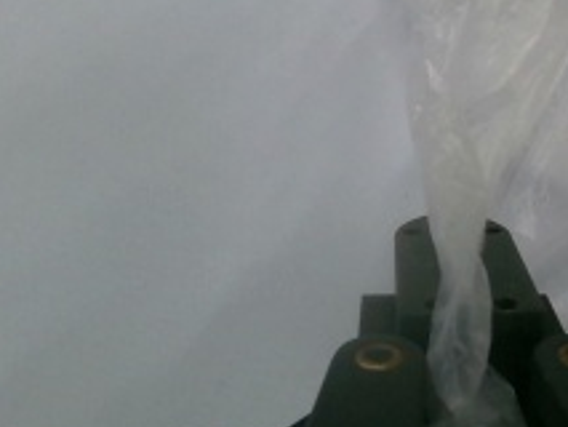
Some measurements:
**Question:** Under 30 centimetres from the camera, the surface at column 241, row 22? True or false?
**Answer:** True.

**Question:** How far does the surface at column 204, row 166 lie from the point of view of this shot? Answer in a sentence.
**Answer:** The surface at column 204, row 166 sits about 13.3 centimetres away.

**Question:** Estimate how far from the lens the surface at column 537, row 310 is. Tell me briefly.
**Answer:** Roughly 7.4 centimetres from the viewpoint.

